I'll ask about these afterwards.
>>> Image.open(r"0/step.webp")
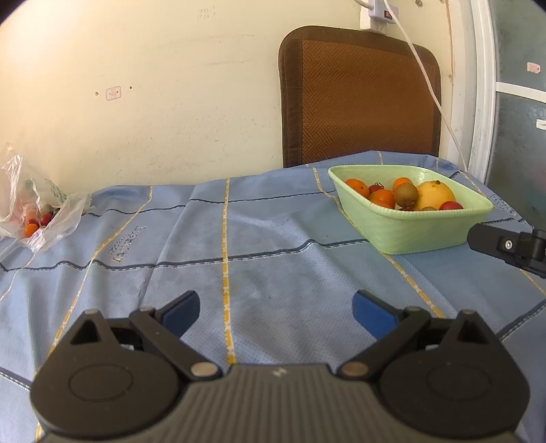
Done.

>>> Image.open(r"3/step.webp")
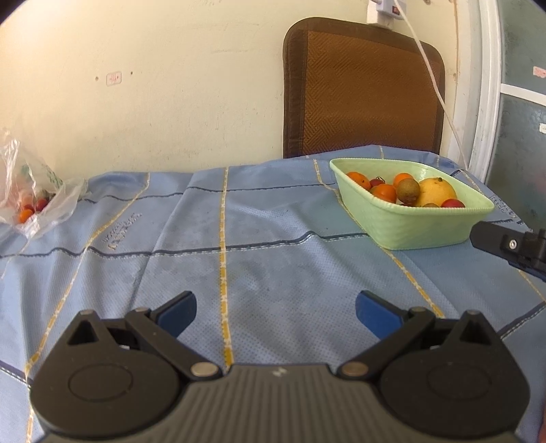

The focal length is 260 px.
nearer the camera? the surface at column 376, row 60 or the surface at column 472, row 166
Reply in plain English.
It's the surface at column 376, row 60.

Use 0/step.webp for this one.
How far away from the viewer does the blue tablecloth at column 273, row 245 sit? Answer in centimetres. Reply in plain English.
The camera is 25.6 cm from the blue tablecloth at column 273, row 245.

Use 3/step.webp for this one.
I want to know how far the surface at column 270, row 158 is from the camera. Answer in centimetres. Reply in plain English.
Maybe 47.5 cm.

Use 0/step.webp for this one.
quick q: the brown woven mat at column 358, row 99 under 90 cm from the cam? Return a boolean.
true

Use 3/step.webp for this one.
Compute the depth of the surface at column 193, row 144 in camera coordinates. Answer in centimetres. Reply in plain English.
It's 43.5 cm away.

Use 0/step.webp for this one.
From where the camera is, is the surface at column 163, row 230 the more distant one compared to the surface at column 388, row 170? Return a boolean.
false

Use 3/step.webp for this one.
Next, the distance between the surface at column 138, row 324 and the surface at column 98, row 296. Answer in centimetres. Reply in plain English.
My estimate is 13.6 cm.

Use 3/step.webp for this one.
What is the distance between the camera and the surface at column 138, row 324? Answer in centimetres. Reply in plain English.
Somewhere near 7.7 cm.

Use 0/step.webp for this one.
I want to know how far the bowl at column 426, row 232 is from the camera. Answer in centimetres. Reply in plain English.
21.0 cm.

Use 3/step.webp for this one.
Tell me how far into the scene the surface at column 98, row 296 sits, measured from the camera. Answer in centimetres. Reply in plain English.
Approximately 16.8 cm.

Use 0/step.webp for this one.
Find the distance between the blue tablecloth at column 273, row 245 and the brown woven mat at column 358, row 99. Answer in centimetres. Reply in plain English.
Roughly 35.6 cm.

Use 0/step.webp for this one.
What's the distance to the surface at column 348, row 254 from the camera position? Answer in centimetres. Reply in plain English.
Depth: 23.5 cm.

